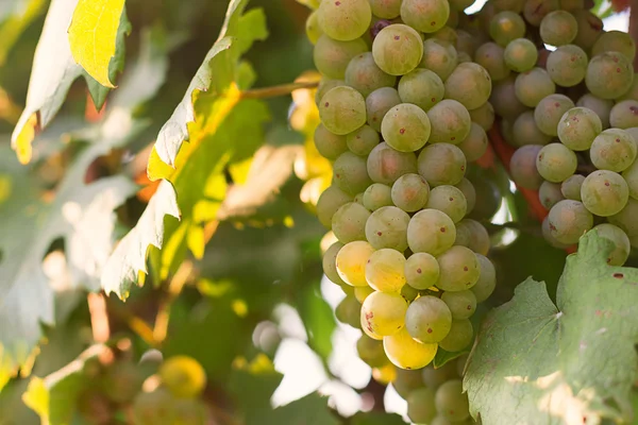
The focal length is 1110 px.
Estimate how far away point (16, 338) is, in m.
0.415
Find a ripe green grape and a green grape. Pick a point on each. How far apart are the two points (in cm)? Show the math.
Ripe green grape: pixel (398, 49), depth ~ 31.0 cm
Green grape: pixel (336, 55), depth ~ 33.0 cm
Difference across the image ~ 1.7 cm
Depth difference = 33.0 - 31.0 = 2.0 cm
Straight-line distance = sqrt(difference across the image**2 + depth difference**2) = sqrt(1.7**2 + 2.0**2) = 2.6 cm
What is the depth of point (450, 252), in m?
0.297
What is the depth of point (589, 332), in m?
0.280
